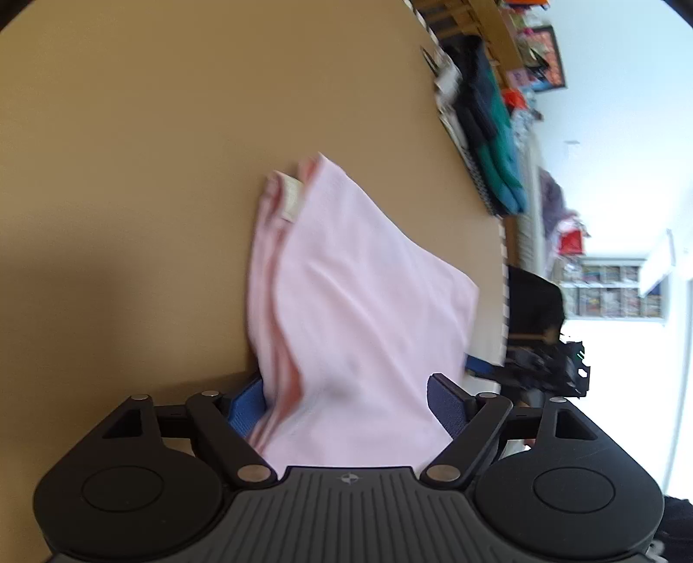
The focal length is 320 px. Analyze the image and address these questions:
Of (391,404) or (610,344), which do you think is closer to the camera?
(391,404)

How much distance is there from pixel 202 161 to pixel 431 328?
215mm

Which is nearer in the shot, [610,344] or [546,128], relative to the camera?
[546,128]

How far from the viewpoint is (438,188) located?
1.023 ft

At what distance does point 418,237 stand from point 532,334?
1.136m

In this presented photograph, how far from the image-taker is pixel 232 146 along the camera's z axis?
12.6cm

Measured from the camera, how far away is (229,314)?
0.420ft

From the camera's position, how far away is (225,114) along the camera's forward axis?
0.400 feet

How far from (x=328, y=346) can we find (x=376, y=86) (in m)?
0.209

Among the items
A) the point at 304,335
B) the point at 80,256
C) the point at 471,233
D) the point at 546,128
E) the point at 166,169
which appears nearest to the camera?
the point at 80,256

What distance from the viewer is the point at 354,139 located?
0.197m

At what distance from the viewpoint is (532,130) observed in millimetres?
1306

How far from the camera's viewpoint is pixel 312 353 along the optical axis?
154 millimetres

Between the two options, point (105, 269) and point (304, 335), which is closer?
point (105, 269)

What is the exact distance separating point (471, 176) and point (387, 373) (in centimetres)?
35.4

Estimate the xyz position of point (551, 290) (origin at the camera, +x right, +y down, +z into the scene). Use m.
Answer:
(0.782, -0.042, 1.095)

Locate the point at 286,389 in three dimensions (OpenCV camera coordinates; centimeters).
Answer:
(-2.9, 4.0, 14.2)

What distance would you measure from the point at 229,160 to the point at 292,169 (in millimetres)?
38

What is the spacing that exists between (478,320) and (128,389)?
0.408 metres

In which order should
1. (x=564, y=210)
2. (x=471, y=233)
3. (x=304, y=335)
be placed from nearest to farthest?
(x=304, y=335)
(x=471, y=233)
(x=564, y=210)

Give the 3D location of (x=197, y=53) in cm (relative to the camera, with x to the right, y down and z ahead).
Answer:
(-7.1, -11.5, 10.4)

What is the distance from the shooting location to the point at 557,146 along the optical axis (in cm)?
142.4

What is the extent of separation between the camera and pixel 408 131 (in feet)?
0.867
